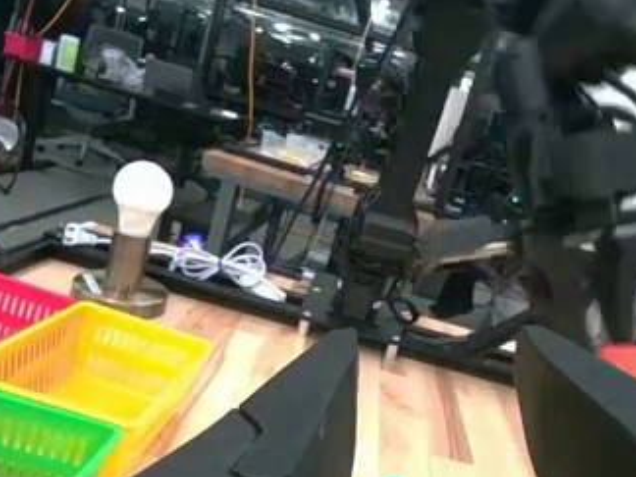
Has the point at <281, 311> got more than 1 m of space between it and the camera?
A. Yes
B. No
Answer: B.
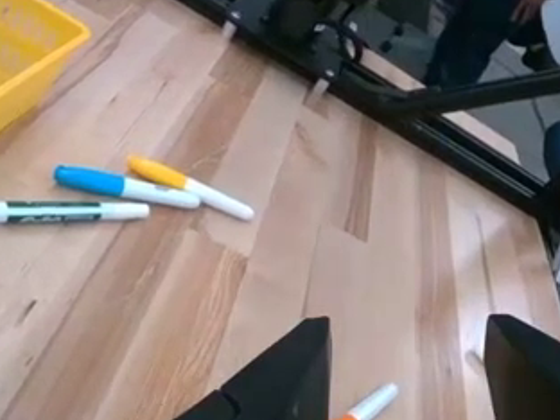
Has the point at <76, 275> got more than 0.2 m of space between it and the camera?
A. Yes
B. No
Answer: A.
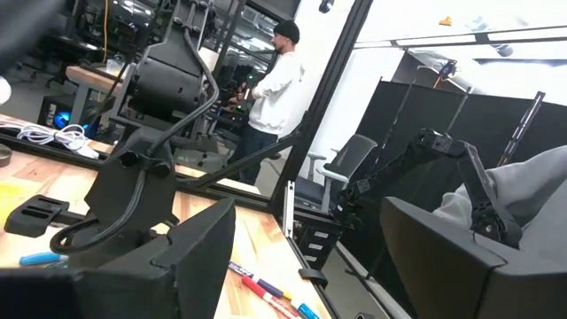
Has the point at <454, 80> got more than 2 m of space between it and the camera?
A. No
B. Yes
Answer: B.
